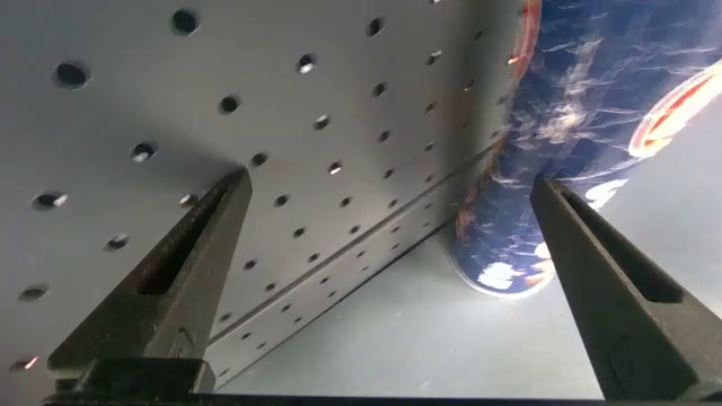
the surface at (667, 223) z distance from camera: 24.6 cm
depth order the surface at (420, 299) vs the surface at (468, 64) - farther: The surface at (420, 299)
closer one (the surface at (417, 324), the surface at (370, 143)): The surface at (370, 143)
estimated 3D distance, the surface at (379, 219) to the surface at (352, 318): 6.7 cm
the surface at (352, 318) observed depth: 21.8 cm
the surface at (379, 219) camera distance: 19.1 cm
